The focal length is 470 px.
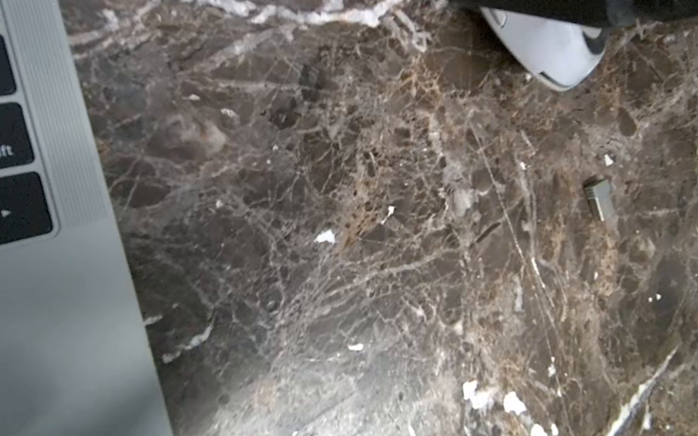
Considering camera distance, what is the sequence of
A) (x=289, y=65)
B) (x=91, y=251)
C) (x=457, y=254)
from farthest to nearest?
(x=457, y=254)
(x=289, y=65)
(x=91, y=251)

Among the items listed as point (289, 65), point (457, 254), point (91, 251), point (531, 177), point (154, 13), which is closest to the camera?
point (91, 251)

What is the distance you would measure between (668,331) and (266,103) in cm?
25.6

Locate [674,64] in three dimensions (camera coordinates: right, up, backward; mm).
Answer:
(214, 94, -306)

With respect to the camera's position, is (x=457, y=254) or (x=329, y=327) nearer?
(x=329, y=327)

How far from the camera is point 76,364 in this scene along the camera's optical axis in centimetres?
13.0

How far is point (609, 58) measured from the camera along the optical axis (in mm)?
275

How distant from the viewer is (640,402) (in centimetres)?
25.2

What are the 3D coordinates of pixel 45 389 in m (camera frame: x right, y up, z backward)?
(-0.081, -0.043, -0.126)

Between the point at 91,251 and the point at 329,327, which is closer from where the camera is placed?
the point at 91,251

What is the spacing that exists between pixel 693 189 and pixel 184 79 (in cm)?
31.1

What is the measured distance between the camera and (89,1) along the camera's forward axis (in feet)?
0.494

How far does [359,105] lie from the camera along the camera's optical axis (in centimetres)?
19.3

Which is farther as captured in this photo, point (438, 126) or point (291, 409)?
point (438, 126)

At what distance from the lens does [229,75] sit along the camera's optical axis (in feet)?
0.553

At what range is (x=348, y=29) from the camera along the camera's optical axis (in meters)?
0.194

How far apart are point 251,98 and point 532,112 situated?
0.479ft

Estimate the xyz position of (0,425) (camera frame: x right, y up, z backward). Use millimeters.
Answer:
(-89, -50, -122)

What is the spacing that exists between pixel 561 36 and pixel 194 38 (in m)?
0.154

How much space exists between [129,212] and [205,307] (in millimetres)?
37

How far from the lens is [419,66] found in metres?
0.209

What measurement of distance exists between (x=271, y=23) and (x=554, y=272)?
0.562 feet

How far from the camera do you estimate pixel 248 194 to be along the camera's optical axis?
0.167 meters
